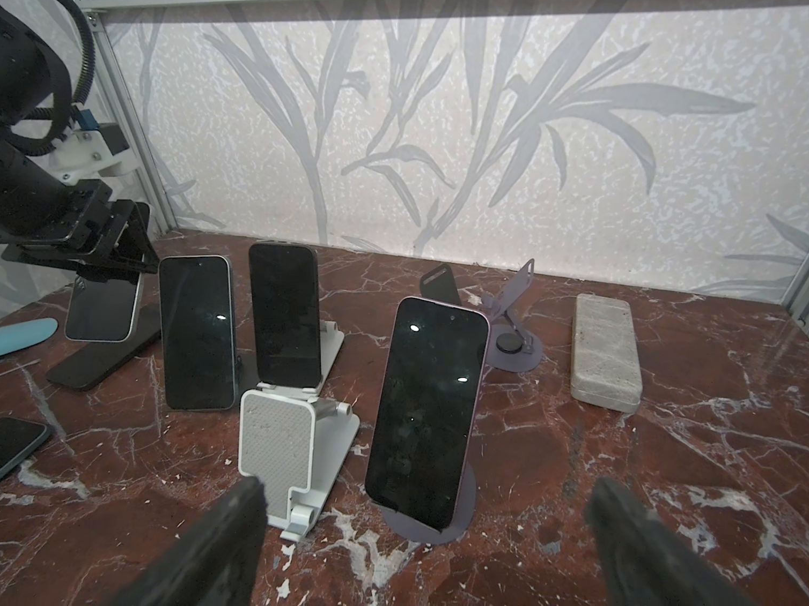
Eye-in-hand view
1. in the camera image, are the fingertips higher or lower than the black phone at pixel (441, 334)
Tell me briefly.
In the camera image, the fingertips appear lower than the black phone at pixel (441, 334).
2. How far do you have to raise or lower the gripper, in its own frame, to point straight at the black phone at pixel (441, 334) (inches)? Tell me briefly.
Move the gripper 2.2 in down.
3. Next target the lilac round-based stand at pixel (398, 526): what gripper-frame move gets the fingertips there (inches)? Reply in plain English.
0.9 in to the left, 8.1 in down and 4.7 in forward, gripper frame.
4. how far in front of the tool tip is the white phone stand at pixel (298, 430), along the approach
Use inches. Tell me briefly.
Close to 5.4 in.
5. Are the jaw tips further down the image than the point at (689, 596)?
No.
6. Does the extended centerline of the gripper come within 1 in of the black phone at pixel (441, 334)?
no
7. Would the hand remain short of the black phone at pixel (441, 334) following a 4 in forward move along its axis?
yes
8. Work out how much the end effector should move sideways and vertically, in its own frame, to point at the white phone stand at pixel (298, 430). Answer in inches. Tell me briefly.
You'd move 3.9 in to the left and 5.0 in down.
